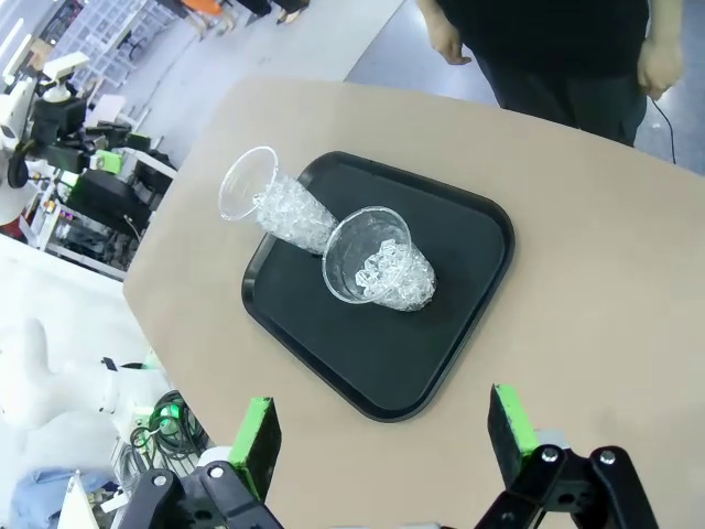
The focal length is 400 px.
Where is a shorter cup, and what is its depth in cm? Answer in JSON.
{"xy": [387, 271], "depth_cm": 37.3}
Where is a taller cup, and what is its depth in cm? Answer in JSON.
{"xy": [271, 204], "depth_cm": 42.2}
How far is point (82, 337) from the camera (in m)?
1.569
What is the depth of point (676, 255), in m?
0.273
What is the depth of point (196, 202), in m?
0.875
